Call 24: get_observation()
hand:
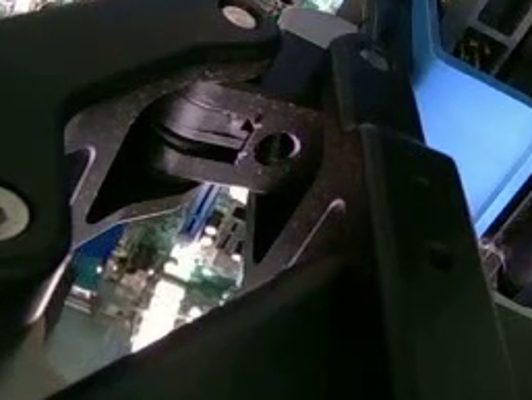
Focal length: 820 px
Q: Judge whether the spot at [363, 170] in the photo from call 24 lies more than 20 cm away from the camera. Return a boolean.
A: false
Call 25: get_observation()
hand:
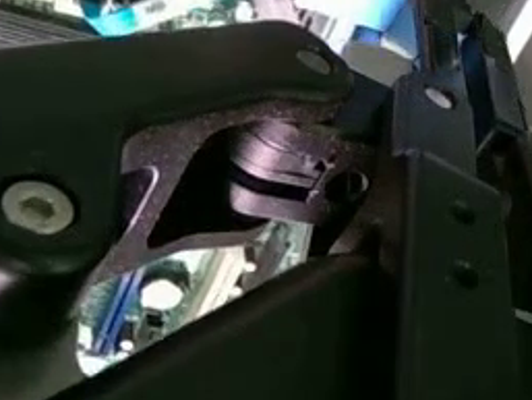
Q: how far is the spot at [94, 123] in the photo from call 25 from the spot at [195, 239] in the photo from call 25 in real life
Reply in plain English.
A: Just about 2.8 cm.
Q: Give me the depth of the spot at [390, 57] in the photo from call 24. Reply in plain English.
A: 12.1 cm, roughly.
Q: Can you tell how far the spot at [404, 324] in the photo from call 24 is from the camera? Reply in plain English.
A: Approximately 7.4 cm.
